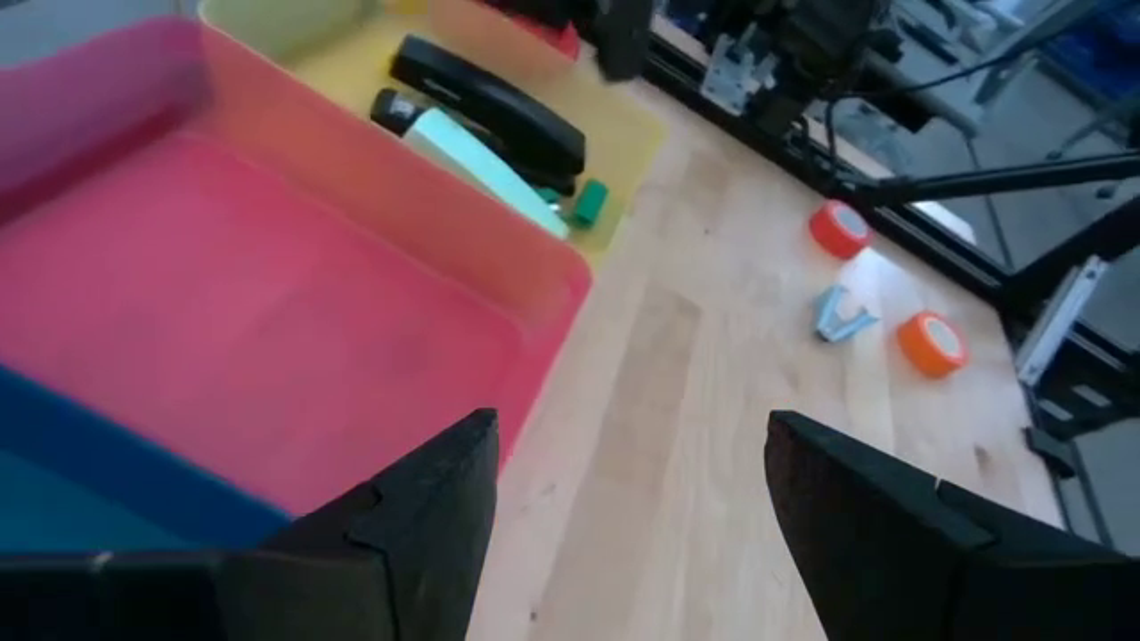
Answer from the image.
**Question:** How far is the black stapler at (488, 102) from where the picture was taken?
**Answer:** 0.387 meters

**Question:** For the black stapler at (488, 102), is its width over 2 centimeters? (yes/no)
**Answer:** Yes

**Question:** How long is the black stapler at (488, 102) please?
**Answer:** 0.147 meters

